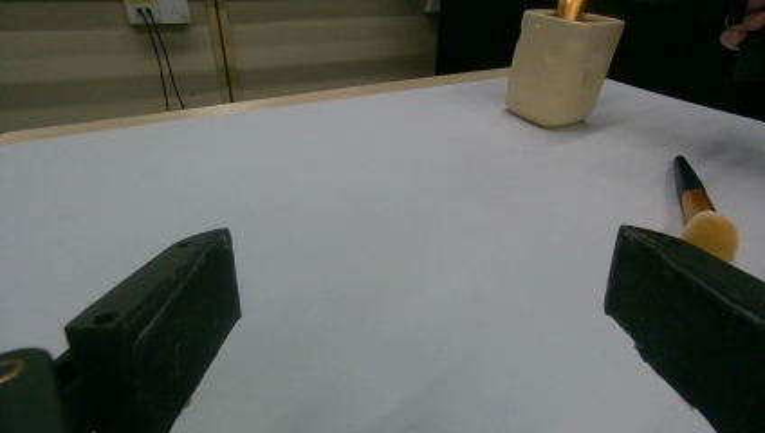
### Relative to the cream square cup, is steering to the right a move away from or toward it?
toward

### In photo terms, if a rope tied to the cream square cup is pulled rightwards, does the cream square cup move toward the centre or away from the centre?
away from the centre

